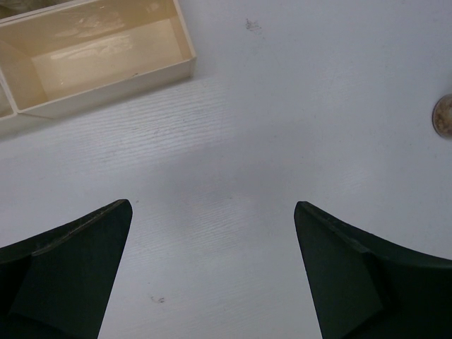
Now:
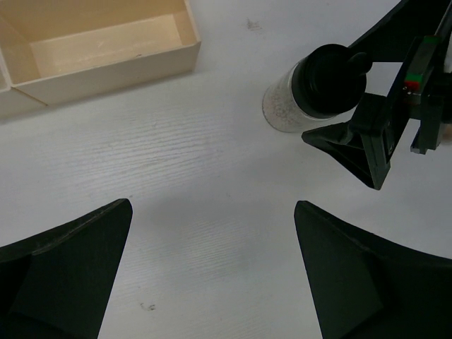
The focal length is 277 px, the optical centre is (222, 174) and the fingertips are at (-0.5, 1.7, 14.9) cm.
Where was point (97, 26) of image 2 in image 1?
[95, 38]
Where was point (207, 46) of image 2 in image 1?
[205, 50]
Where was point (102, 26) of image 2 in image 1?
[100, 37]
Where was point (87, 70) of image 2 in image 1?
[88, 91]
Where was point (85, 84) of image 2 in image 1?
[86, 101]
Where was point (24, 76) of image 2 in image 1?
[28, 98]
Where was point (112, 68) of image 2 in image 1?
[111, 87]
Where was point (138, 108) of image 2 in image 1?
[139, 117]
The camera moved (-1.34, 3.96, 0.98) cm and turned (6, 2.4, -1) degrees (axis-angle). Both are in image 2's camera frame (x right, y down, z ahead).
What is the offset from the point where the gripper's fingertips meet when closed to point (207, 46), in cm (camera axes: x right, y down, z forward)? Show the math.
In image 1: (205, 50)
Lens distortion: small
Without the rotation = (205, 50) rotated by (-6, -2.4, 1) degrees = (196, 83)
Parallax in y = 83 - 46 = 37 px
Pixels from centre = 83 - 174 = -91 px
Depth = (focal length * move down - pixels from centre * move ahead) / parallax = (277 * 3.96 - (-91) * 0.98) / 37 = (1096.92 - (-89.18)) / 37 = 1186.1 / 37 = 32.1 cm
Right of the camera = (x - centre x) * depth / focal length = (207 - 222) * 32.1 / 277 = -1.7 cm
Down from the camera = (y - centre y) * depth / focal length = (46 - 174) * 32.1 / 277 = -14.8 cm
From the fingertips = (right, down, depth) - fingertips = (-1.7, -14.8, 32.1) - (-0.5, 1.7, 14.9) = (-1.2, -16.5, 17.2) cm
Between the fingers? no
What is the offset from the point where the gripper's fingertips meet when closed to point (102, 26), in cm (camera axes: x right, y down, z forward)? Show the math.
In image 1: (100, 37)
Lens distortion: small
Without the rotation = (100, 37) rotated by (-6, -2.4, 1) degrees = (94, 67)
Parallax in y = 67 - 26 = 41 px
Pixels from centre = 67 - 174 = -107 px
Depth = (focal length * move down - pixels from centre * move ahead) / parallax = (277 * 3.96 - (-107) * 0.98) / 41 = (1096.92 - (-104.86)) / 41 = 1201.78 / 41 = 29.3 cm
Right of the camera ~ -12.9 cm
Down from the camera ~ -15.8 cm
From the fingertips = (right, down, depth) - fingertips = (-12.9, -15.8, 29.3) - (-0.5, 1.7, 14.9) = (-12.4, -17.5, 14.4) cm
Between the fingers? no
